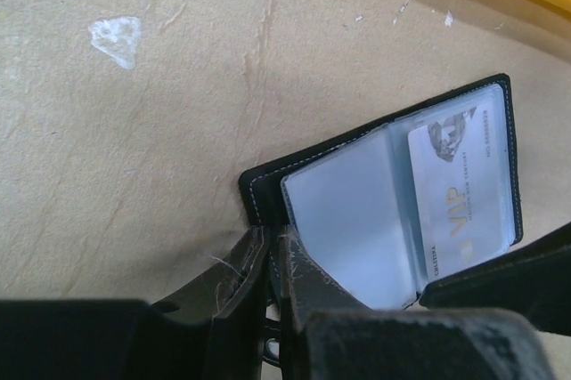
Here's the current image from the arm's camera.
As the wrist camera sees it, which direction, left or right, takes the gripper away from contact with the pale credit card at (453, 148)?

Left

Which side of the card holder at (396, 197) would you tap to send it away from the middle of the picture, right or left?

Left

